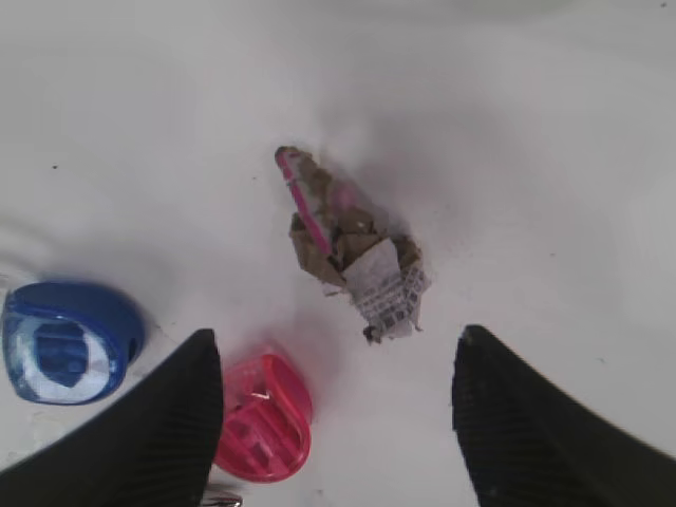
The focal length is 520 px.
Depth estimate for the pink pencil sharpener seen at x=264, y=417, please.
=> 0.173 meters.
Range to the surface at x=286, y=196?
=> 0.165 meters.
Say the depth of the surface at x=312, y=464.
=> 0.199 meters.
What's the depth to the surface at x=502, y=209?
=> 0.166 meters.
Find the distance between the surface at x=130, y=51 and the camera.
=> 0.152 meters.
